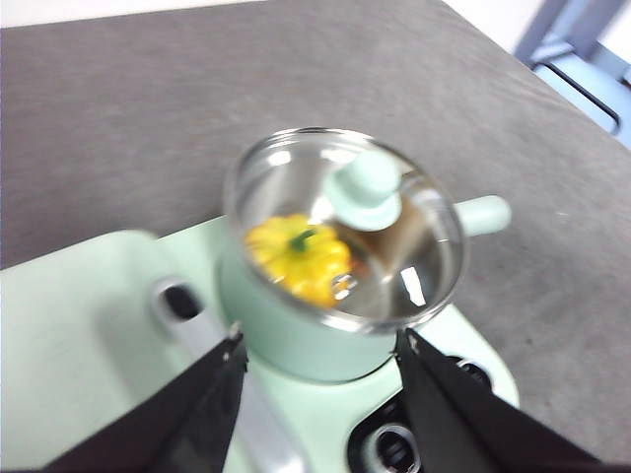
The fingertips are 23.2 cm off the table.
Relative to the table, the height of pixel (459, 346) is 5.4 cm.
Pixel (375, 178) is 18.6 cm above the table.
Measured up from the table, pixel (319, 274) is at 10.8 cm.
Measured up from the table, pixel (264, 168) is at 13.6 cm.
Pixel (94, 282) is 9.0 cm above the table.
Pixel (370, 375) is 5.5 cm above the table.
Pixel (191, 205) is 0.0 cm above the table.
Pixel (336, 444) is 5.8 cm above the table.
